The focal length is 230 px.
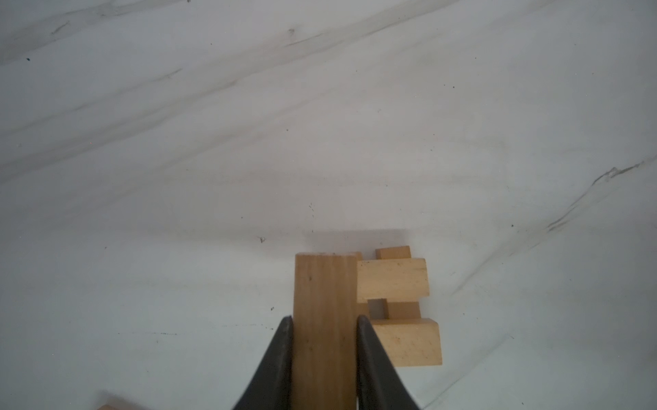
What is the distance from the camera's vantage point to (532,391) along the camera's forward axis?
17.7 cm

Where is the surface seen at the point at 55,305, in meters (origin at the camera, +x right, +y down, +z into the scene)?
(-0.215, 0.080, 0.183)

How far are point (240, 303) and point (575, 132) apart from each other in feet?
1.13

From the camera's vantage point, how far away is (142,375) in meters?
0.17

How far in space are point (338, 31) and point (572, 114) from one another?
24.8cm

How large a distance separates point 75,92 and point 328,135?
0.25 metres

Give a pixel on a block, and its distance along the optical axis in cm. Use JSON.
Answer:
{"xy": [325, 283], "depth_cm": 8.7}

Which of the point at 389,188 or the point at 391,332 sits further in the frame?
the point at 389,188

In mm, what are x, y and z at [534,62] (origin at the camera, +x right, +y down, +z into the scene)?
(219, -134, 240)

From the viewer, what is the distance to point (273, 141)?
215 mm

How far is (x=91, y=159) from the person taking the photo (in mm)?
209

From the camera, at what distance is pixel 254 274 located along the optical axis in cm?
19.1

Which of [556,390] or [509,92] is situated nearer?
[556,390]

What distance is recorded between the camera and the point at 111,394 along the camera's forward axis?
0.17m

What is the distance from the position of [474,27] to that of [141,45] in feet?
1.15

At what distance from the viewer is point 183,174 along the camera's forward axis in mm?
207

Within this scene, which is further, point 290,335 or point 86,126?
point 86,126

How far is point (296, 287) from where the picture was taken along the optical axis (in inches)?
3.44
